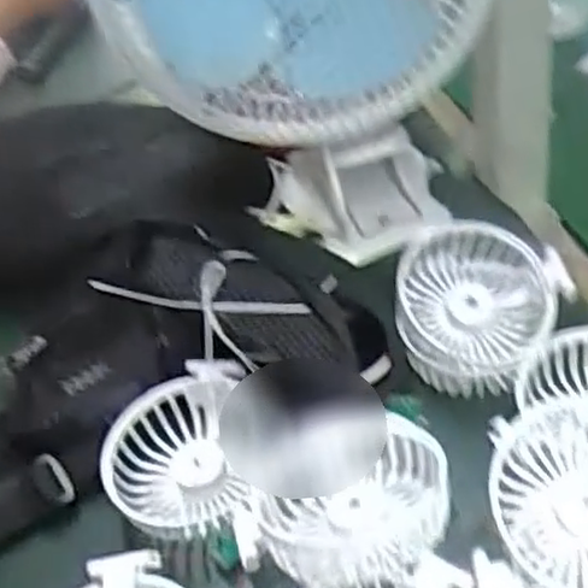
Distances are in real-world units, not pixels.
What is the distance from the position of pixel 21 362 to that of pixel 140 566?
0.15 m

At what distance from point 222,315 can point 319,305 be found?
0.173ft

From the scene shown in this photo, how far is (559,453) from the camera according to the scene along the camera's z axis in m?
0.41

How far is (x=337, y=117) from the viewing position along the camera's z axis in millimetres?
511

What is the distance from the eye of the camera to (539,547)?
14.83 inches

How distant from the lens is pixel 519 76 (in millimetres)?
605

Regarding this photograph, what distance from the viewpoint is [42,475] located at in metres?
0.48

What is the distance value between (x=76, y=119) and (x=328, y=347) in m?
0.29

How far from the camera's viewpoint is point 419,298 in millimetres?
480

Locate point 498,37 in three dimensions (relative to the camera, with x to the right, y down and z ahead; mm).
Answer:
(140, -175, 551)

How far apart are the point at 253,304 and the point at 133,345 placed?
3.41 inches

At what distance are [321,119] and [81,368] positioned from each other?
0.20 m

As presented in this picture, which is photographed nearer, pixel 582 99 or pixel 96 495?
pixel 96 495

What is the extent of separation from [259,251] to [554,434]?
0.20m

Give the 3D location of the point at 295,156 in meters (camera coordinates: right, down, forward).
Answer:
(0.003, -0.106, 0.644)

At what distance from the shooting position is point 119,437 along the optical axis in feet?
1.56

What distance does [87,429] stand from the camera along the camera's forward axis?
1.637 ft

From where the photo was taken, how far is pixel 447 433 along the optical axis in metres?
0.47

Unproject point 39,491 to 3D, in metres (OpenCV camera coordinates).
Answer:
(-0.134, 0.106, 0.482)
